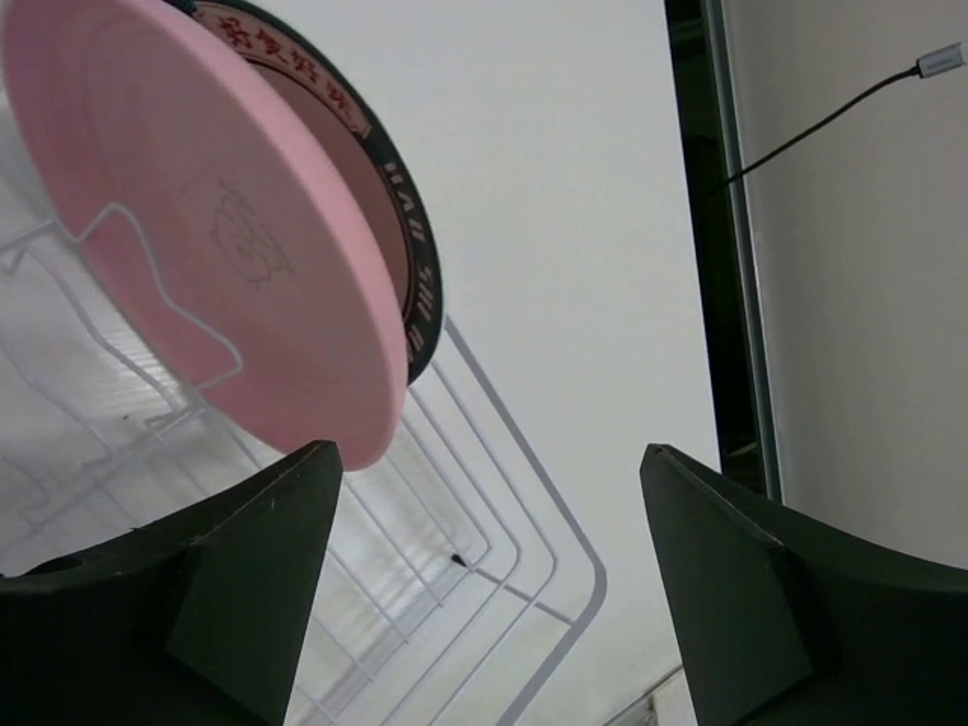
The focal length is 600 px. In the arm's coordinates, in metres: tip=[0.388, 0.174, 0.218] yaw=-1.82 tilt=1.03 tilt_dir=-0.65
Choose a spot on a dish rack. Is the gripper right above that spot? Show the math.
Dish rack: pixel (462, 583)
Spot straight below the gripper: (266, 428)
Offset right in the image ≈ 0.136 m
Offset up in the image ≈ -0.112 m
Image right, in the arm's axes = (cos(yaw), sin(yaw)) = (cos(-1.82), sin(-1.82)) = (-0.247, -0.969)
Image up, in the arm's axes = (-sin(yaw), cos(yaw)) = (0.969, -0.247)
Move = offset right × image right + offset up × image up = 0.136 × (-0.247, -0.969) + (-0.112) × (0.969, -0.247) = (-0.142, -0.104) m
New position = tip + move = (0.388, 0.174) + (-0.142, -0.104) = (0.246, 0.070) m
Distance to move = √((-0.142)² + (-0.104)²) = 0.176 m
Lined up (within 0.02 m)? 0.176 ≥ 0.02, so no
